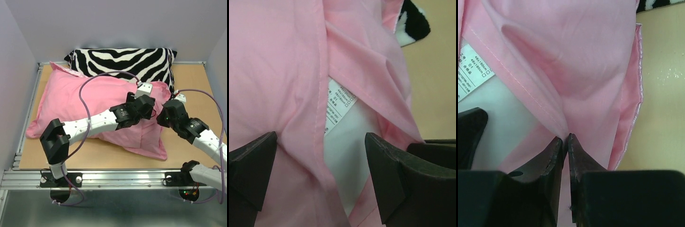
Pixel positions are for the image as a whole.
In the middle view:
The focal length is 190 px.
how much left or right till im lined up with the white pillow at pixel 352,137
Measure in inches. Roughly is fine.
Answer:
right 1
